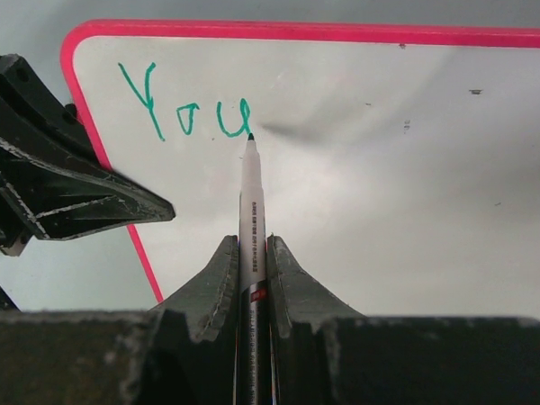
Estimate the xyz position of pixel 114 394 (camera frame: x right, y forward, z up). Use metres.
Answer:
(-0.012, 0.030, -0.015)

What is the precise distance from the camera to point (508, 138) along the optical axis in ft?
0.572

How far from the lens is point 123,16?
1.405 feet

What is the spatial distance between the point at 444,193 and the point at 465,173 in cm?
1.6

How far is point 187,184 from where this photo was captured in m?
0.227

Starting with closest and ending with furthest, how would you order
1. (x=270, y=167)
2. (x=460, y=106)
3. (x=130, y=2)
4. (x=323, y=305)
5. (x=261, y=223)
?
(x=323, y=305) → (x=261, y=223) → (x=460, y=106) → (x=270, y=167) → (x=130, y=2)

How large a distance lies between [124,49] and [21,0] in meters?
0.400

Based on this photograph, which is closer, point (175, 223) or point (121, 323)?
point (121, 323)

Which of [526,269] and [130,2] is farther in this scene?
[130,2]

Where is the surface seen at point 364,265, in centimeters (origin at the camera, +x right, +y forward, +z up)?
(6.0, 24.9, -4.0)

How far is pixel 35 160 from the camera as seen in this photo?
0.200 m

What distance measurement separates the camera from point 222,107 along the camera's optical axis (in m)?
0.187

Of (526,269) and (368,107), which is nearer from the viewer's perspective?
(368,107)

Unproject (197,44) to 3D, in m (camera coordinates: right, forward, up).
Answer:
(-0.032, 0.166, 0.068)

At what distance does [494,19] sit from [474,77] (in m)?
0.286

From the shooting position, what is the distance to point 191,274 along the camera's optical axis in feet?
0.958

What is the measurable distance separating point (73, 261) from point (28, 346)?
1.380ft

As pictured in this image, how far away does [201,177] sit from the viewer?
8.72 inches

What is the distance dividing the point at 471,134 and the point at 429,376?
0.170 meters

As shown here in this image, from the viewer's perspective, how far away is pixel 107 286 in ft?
1.300

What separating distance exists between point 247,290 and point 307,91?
3.88 inches

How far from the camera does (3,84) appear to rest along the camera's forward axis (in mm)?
198

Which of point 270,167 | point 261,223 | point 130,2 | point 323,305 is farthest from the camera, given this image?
point 130,2
